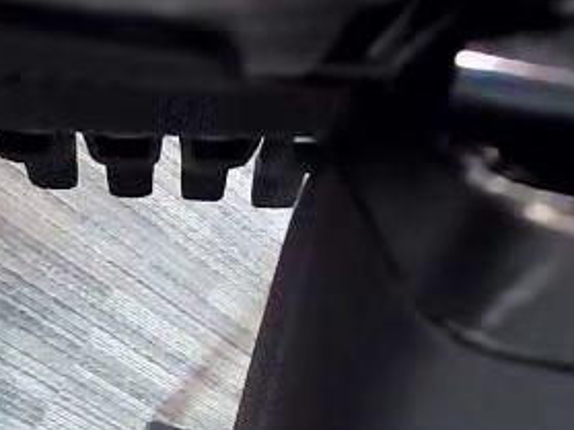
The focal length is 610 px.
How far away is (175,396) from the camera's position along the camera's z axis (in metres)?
0.573

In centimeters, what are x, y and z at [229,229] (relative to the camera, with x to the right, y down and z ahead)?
(-5.9, 1.5, 62.7)

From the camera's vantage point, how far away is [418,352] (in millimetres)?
50

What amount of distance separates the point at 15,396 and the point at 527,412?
20.96 inches

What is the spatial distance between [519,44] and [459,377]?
0.087 feet

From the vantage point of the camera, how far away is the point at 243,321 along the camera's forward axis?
24.47 inches

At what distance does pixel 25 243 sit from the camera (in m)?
0.516

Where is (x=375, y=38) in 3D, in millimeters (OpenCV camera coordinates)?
(7, -14, 55)

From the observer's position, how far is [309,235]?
0.208ft

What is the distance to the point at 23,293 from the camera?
0.510 meters

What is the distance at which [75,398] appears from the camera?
52.2cm

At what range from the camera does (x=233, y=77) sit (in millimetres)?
58

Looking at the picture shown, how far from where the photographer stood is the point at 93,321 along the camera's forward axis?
0.540m

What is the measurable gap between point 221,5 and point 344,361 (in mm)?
32

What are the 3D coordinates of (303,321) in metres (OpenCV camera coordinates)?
(0.002, 0.011, 0.061)
